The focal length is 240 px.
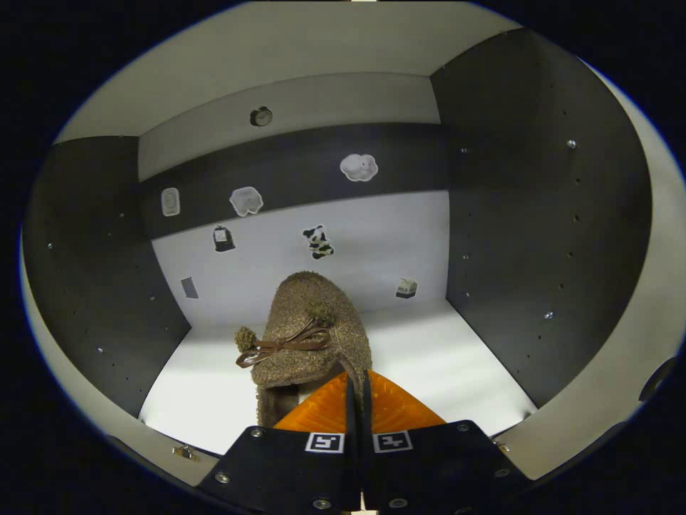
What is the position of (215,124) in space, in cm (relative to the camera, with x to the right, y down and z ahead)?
(-19.6, -22.9, 24.8)

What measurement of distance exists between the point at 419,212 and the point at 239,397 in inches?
15.17

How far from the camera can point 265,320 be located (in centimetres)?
37.6

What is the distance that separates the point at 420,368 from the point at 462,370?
0.055 metres

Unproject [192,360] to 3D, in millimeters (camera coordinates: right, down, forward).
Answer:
(-253, 190, 280)

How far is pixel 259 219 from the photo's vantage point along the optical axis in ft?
1.018

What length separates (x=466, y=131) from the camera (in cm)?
20.7

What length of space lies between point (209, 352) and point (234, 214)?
0.258 meters

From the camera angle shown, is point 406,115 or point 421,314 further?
point 421,314

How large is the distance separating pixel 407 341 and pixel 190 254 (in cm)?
37.5

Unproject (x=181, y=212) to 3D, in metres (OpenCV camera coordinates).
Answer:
(-0.258, -0.082, 0.292)

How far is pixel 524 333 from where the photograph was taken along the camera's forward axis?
0.538 ft

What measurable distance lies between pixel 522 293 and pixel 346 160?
282mm

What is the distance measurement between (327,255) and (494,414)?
326 mm

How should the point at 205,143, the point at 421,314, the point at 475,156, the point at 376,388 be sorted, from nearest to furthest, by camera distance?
the point at 376,388 → the point at 475,156 → the point at 205,143 → the point at 421,314

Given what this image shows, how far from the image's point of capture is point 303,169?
28.9 centimetres

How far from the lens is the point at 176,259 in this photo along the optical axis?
1.043ft

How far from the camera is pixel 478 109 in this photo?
16.4cm

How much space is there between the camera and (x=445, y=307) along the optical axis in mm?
358

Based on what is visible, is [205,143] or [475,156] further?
[205,143]

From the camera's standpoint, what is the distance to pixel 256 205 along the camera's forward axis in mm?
302

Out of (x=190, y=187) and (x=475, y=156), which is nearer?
(x=475, y=156)

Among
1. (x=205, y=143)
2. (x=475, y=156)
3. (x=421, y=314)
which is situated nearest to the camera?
(x=475, y=156)
